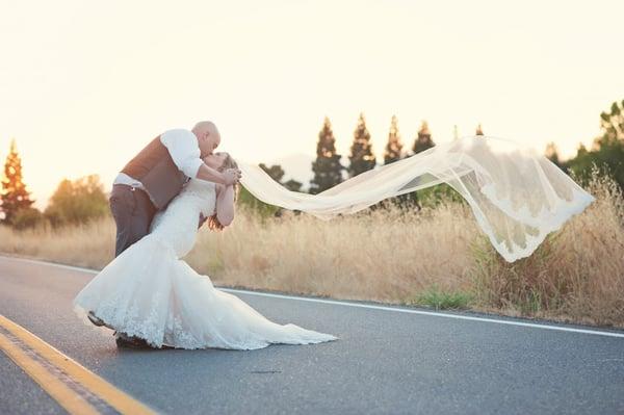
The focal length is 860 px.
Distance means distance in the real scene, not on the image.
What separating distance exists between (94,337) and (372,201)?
298cm

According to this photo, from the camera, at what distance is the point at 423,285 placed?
12586 millimetres

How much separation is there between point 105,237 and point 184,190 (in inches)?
809

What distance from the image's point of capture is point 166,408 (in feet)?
15.5

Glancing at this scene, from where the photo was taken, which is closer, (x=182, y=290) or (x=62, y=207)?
(x=182, y=290)

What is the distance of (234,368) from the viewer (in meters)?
6.14

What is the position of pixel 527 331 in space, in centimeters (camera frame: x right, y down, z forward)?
(209, 120, 835)

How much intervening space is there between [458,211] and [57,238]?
23.0 m

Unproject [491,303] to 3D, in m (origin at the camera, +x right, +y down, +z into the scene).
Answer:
(2.25, 1.20, 10.79)

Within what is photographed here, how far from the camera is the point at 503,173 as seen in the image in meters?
9.43

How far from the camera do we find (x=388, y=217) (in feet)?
52.7

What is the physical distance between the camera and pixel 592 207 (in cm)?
1111

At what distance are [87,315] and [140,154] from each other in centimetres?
149

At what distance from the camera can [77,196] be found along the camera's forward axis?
2945 inches

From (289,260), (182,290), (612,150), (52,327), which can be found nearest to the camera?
(182,290)

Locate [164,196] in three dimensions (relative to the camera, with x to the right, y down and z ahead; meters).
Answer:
(-1.29, -0.10, 7.58)

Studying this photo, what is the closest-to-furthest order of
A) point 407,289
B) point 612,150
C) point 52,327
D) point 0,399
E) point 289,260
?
point 0,399 < point 52,327 < point 407,289 < point 289,260 < point 612,150

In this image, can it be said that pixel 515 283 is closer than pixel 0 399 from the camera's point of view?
No

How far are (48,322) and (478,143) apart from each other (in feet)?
16.5

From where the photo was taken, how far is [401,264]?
43.7ft

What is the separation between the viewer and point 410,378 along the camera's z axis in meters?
5.72

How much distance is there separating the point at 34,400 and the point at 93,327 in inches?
149

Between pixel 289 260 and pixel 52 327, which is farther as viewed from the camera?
pixel 289 260
